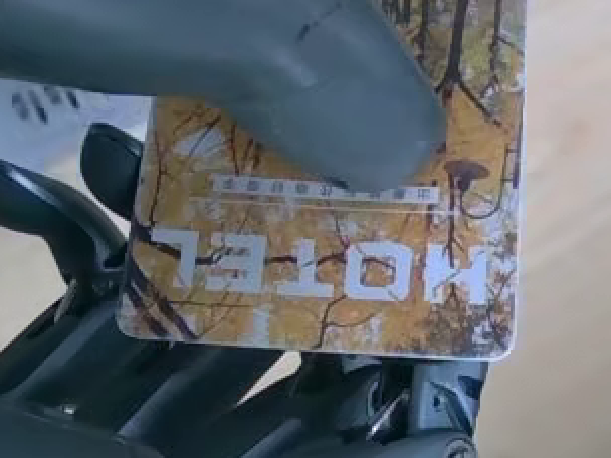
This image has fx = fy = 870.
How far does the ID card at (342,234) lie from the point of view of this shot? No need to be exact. About 122 mm from the camera.
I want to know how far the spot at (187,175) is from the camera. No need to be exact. Its depth is about 127 mm.
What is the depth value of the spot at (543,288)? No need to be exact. Estimated at 320 mm.
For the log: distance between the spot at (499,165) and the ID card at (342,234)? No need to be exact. 24 mm
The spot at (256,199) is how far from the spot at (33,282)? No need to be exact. The distance is about 164 mm.
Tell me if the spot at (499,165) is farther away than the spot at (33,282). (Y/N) N
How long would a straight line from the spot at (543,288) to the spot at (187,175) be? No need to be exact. About 222 mm.
